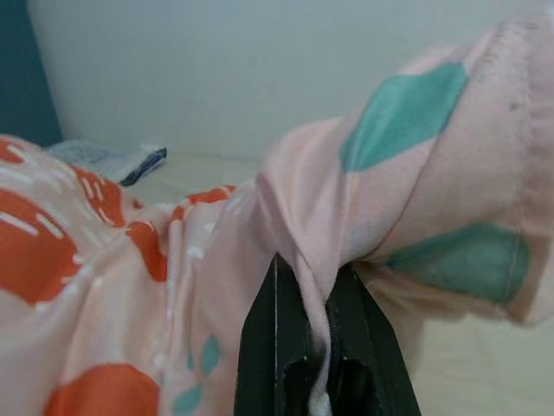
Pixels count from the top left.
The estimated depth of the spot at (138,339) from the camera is 5.4 inches.
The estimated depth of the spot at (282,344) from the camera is 2.6 inches.
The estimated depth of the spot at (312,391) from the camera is 2.7 inches.
